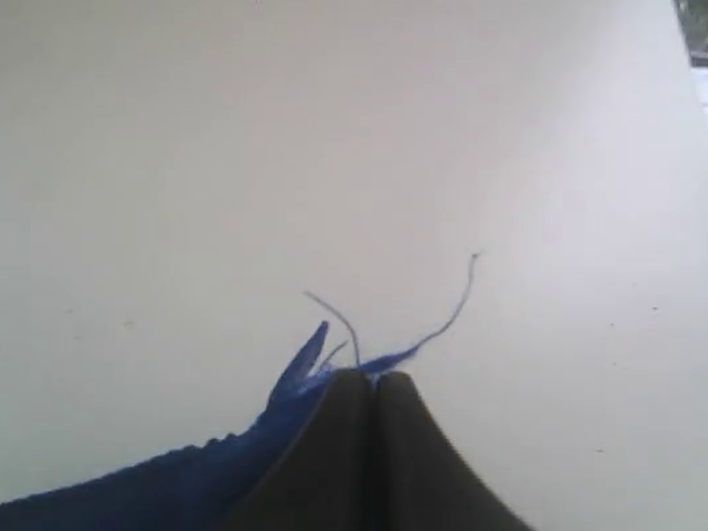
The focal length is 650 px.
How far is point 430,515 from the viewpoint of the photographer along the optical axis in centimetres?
7.4

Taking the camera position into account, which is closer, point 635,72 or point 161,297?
point 161,297

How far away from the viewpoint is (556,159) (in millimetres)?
524

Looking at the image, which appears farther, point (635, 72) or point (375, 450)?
point (635, 72)

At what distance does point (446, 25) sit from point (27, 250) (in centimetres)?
40.0

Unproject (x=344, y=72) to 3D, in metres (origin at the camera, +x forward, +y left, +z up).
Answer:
(0.564, 0.009, 0.167)

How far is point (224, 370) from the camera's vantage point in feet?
1.39

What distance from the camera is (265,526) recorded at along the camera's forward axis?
7.1cm

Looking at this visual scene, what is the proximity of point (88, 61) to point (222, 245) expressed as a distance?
0.725ft

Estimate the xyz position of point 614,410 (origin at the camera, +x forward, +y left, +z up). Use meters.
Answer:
(0.420, -0.166, -0.093)

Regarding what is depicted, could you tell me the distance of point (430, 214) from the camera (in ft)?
1.61

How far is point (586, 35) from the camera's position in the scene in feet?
1.97

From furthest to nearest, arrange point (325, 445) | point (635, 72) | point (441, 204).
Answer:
1. point (635, 72)
2. point (441, 204)
3. point (325, 445)

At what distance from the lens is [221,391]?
0.41 meters

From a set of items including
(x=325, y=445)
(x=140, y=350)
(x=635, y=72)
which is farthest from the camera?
(x=635, y=72)

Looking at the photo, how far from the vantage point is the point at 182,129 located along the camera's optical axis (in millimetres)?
523

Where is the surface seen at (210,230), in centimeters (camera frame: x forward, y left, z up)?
(47.5, 10.3, 2.5)

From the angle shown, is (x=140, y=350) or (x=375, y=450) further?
(x=140, y=350)

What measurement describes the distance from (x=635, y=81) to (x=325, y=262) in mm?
331

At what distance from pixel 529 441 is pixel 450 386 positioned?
5.7 centimetres

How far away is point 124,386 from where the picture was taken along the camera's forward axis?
0.41 metres

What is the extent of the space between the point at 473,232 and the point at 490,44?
8.18 inches

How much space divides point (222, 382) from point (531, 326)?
208 mm
